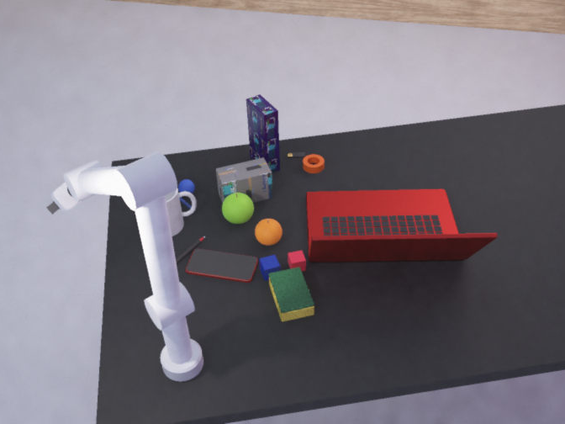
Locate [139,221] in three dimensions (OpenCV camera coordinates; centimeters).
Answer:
(-20.2, 1.4, 84.7)

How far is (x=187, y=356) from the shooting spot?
3.580ft

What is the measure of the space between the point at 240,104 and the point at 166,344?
6.607 ft

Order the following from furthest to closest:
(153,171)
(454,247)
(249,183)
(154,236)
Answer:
(249,183) > (454,247) > (154,236) > (153,171)

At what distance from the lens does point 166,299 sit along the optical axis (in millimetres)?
966

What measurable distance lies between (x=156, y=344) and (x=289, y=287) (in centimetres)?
28.5

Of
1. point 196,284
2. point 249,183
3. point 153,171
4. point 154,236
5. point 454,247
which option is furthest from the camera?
point 249,183

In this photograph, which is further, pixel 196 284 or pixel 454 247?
pixel 196 284

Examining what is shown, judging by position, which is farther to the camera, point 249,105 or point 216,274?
point 249,105

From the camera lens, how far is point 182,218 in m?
1.40

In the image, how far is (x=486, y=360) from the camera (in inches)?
44.53

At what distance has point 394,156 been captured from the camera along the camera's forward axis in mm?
1588

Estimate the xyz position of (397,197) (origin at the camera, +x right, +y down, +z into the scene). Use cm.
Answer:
(27.2, -3.5, 145.3)

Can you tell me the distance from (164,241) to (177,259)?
45.5cm

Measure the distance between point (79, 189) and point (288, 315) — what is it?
46.5cm

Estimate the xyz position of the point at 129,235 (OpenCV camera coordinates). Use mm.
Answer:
(-356, 56, 1393)

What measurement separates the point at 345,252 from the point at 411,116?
5.714 feet

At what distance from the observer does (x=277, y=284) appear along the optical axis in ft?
4.04

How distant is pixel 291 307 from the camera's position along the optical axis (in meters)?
1.19

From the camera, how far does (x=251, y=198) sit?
1.46 m

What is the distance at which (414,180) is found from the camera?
151.6cm

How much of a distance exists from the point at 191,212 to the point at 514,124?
923 mm
